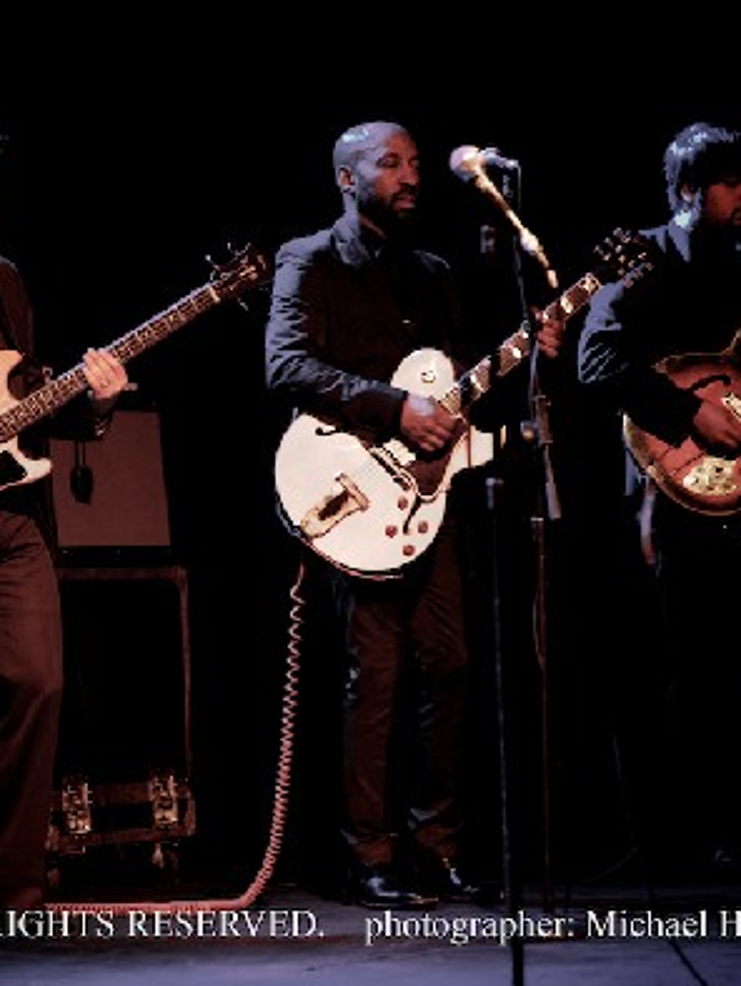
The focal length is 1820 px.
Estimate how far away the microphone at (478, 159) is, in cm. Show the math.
Edge pixels: (448, 164), (517, 160)
Real size across the line of sight ≈ 15.2 cm
Apparent size = √((517 − 448)² + (164 − 160)²) = 69 px
Depth = focal length × real size ÷ apparent size = 1820 × 15.2 ÷ 69 = 400.9 cm
